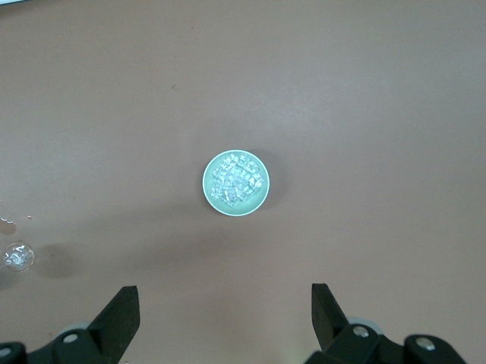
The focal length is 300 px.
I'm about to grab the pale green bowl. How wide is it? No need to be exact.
About 134 mm across.
